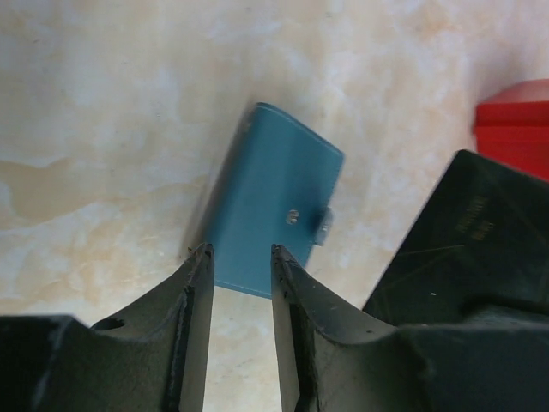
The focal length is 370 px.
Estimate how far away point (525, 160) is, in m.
0.346
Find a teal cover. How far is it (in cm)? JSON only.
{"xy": [282, 172], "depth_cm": 21.5}
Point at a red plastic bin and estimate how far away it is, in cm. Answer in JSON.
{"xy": [534, 130], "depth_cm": 32.7}
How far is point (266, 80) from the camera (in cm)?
22.2
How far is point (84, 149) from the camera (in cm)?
17.2
